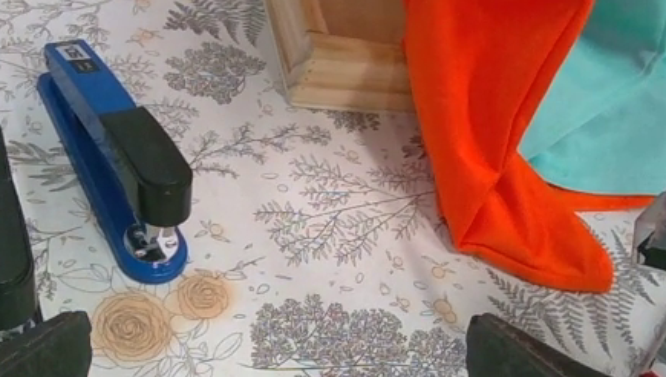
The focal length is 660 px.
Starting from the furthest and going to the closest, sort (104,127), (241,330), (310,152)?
(310,152) > (241,330) > (104,127)

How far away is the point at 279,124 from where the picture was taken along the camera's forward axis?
436mm

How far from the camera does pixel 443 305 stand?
0.387 m

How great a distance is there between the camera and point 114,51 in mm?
427

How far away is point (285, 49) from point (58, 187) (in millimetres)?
184

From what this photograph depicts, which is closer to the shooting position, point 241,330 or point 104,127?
point 104,127

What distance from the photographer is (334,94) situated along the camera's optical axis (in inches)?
17.63

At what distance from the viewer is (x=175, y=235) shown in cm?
34.2

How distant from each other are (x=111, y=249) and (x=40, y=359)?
9.03 inches

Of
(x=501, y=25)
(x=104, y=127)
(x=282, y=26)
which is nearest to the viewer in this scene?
(x=104, y=127)

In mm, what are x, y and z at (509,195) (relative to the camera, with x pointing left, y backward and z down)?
(-108, -415, 5)

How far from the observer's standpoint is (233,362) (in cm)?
32.0

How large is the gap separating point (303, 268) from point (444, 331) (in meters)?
0.088

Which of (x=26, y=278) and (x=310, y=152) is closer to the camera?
(x=26, y=278)

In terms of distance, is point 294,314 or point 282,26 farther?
point 282,26

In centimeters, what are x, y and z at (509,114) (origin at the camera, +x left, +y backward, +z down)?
(-9.6, -37.5, -4.0)

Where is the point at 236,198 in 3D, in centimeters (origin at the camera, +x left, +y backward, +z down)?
(5.7, -38.5, 0.6)

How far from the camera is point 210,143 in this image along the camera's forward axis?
1.330ft

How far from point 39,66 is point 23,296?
7.91 inches

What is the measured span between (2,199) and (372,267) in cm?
20.5

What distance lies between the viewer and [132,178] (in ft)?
0.963

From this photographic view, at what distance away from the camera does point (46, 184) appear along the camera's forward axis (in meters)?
0.347

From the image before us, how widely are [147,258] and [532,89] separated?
223mm
